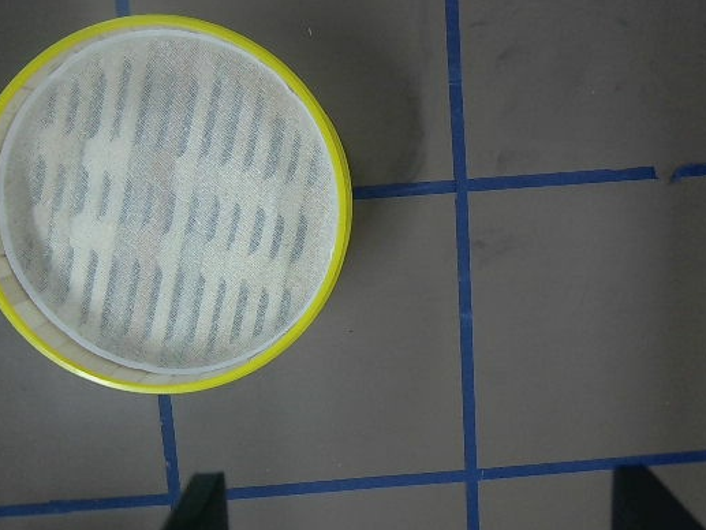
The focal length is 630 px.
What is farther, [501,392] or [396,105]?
[501,392]

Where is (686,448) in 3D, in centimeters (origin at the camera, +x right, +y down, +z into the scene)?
(28.0, 15.5, 52.6)

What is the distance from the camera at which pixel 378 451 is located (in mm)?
523

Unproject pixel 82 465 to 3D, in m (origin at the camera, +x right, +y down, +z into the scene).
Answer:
(-0.219, 0.162, 0.522)

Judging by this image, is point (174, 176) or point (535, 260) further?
point (535, 260)

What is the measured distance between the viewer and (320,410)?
516 millimetres

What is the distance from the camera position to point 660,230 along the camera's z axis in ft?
1.619

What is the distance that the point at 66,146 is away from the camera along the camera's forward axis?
388 millimetres

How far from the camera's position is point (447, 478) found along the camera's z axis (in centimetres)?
52.8

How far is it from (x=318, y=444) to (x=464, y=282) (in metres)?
0.178

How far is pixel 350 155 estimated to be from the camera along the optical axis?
481 mm

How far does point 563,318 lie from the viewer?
50.5 centimetres

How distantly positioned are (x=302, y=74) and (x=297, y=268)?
158 mm

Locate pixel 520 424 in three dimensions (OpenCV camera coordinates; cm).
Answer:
(13.8, 13.1, 52.0)

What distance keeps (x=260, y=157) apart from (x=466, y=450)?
0.972 feet

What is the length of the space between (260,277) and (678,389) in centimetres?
35.9

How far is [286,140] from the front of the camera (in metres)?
0.391

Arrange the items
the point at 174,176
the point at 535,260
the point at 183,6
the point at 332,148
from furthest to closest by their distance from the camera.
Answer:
the point at 535,260
the point at 183,6
the point at 174,176
the point at 332,148

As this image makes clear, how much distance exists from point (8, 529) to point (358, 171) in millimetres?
410

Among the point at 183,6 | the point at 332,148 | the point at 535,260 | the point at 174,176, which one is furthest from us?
the point at 535,260

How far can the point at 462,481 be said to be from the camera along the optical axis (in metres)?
0.529

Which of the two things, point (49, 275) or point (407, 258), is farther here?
point (407, 258)

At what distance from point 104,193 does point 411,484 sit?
332 mm
